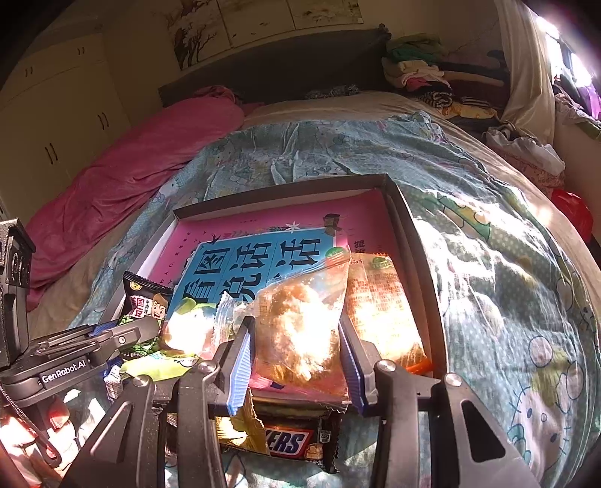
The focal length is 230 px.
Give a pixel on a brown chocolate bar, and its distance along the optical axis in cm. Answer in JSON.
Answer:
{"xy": [289, 443], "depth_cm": 10.1}

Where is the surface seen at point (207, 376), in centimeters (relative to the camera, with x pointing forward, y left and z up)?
(7.0, 3.2, -4.0)

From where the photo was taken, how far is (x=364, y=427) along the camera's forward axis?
0.356 feet

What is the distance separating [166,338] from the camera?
143 millimetres

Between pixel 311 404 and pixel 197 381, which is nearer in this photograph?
pixel 197 381

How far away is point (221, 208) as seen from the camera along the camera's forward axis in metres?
0.30

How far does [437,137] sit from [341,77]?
4.911ft

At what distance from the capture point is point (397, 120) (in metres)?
0.49

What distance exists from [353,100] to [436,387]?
4.420ft

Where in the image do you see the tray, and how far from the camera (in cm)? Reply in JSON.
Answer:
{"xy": [425, 270], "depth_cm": 13.8}

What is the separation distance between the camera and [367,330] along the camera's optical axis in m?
0.12

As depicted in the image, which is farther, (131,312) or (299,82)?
(299,82)

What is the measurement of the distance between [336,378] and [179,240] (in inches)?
10.88

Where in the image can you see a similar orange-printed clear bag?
(379, 300)

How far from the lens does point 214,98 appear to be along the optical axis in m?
0.75

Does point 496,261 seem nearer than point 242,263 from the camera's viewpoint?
Yes

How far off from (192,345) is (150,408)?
94 mm

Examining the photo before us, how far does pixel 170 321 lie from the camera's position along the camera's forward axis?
0.15 metres

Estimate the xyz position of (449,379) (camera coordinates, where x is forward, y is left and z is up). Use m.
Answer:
(0.063, -0.055, -0.042)

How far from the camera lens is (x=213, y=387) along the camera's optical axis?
6.8 cm
